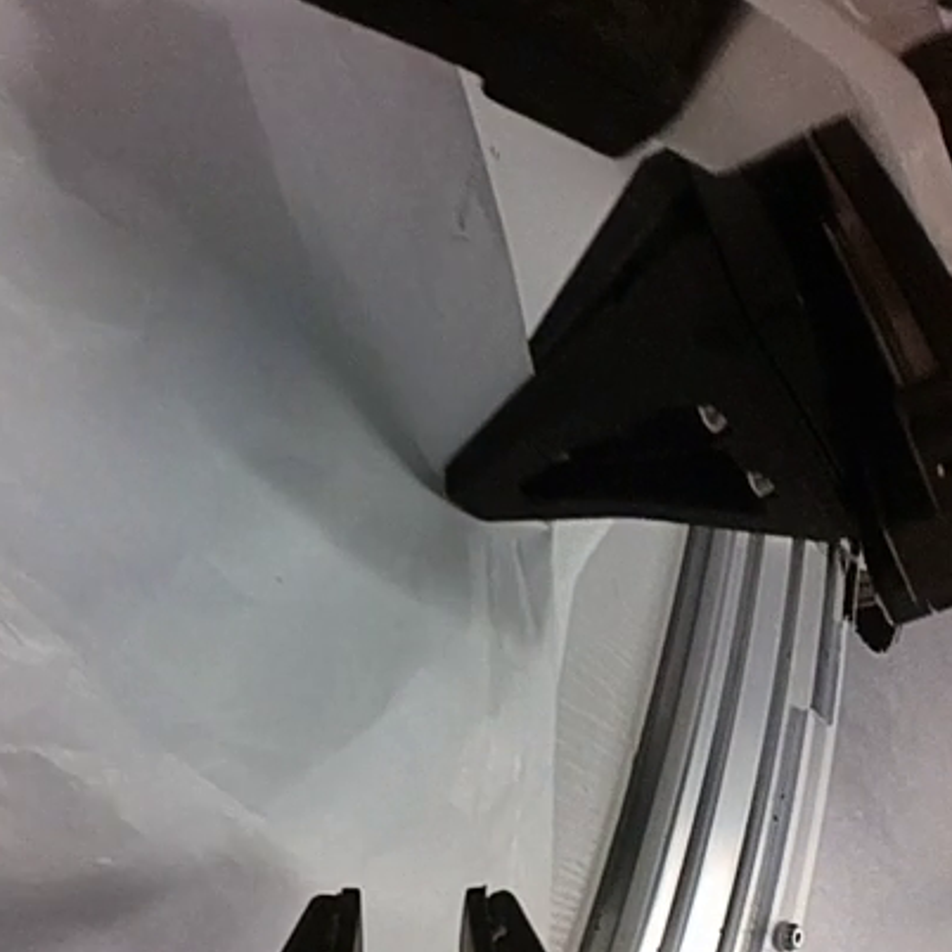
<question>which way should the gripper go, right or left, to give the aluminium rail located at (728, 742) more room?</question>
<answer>left</answer>
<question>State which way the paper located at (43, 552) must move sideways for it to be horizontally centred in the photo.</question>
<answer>right</answer>
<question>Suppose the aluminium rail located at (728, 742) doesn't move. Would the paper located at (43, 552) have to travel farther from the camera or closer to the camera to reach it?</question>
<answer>farther</answer>
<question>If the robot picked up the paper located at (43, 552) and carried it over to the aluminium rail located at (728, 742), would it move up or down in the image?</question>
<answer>down</answer>
